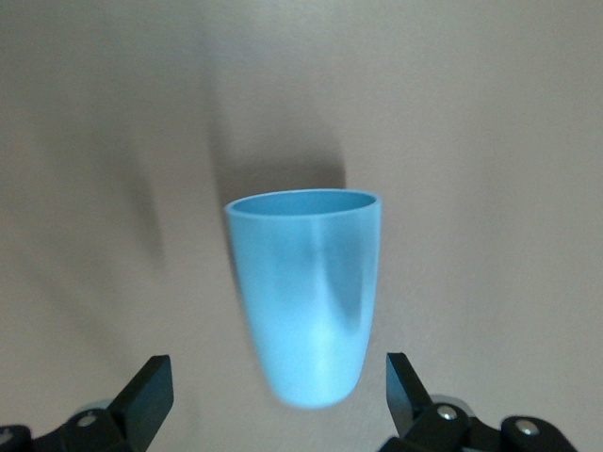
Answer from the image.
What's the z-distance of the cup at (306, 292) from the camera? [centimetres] 16.6
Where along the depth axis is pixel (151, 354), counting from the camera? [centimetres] 22.0
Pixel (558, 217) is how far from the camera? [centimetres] 23.4
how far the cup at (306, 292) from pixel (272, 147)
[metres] 0.087
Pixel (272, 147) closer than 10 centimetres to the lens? No
